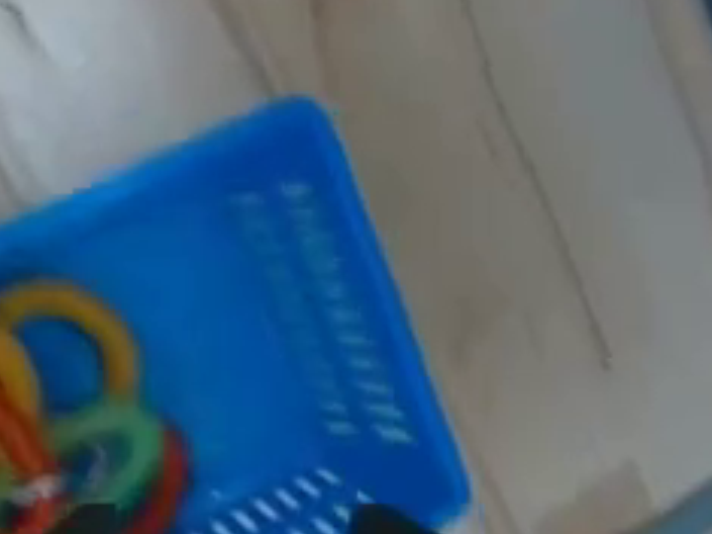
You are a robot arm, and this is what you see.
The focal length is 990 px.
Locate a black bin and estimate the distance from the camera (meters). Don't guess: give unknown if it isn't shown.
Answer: unknown
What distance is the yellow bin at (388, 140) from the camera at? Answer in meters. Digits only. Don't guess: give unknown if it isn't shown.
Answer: unknown
